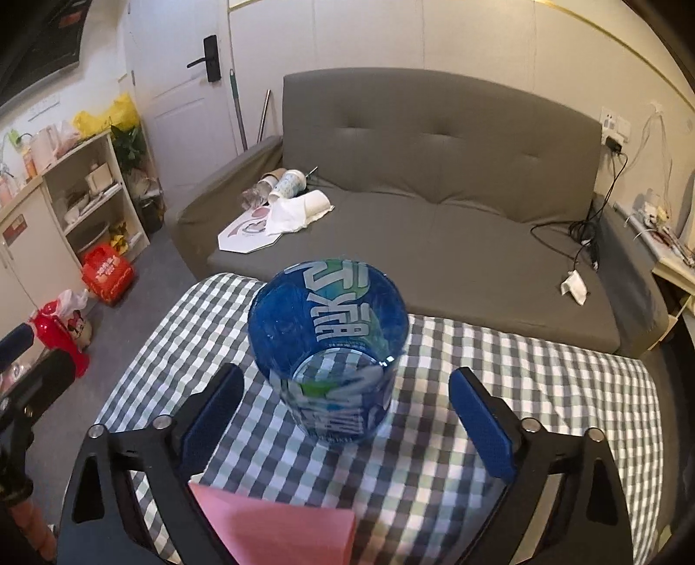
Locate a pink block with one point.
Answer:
(278, 530)

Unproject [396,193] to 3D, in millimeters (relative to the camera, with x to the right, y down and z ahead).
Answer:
(168, -338, 866)

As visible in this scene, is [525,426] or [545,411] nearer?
[525,426]

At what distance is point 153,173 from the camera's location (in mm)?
1349

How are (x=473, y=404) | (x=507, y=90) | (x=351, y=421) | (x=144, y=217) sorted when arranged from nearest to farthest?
(x=473, y=404)
(x=351, y=421)
(x=507, y=90)
(x=144, y=217)

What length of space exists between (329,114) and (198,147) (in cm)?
85.0

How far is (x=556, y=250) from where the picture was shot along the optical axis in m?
0.626

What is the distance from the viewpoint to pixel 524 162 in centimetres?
64.0

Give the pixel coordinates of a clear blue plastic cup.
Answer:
(332, 348)

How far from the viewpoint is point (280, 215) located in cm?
73.2

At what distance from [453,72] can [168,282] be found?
146.5cm

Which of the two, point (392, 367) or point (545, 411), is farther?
point (545, 411)

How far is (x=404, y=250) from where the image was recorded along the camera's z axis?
0.644 meters

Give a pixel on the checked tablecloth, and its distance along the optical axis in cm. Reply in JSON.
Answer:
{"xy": [521, 391], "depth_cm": 17.3}

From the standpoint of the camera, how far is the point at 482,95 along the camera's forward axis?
1.891ft

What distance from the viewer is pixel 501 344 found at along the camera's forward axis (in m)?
0.207

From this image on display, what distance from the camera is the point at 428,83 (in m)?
0.617

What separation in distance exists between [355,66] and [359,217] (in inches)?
23.03

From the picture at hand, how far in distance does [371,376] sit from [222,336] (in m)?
0.188

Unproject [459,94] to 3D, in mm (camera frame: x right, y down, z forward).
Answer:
(346, -604, 604)
